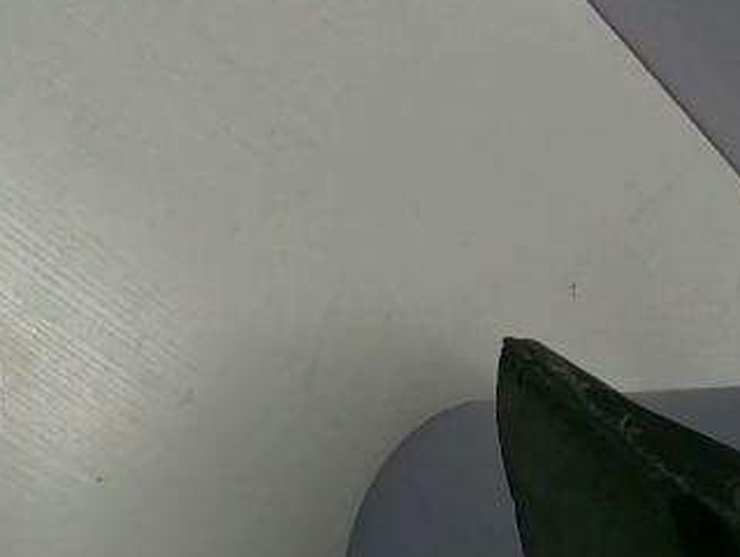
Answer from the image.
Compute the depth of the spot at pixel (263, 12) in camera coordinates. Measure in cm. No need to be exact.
44 centimeters

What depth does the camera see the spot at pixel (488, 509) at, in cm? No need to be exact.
38 centimeters

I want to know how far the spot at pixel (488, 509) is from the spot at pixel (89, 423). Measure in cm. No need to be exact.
17 centimeters

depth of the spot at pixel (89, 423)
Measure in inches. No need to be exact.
15 inches

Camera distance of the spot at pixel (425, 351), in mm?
483 millimeters

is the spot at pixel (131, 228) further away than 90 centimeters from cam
no

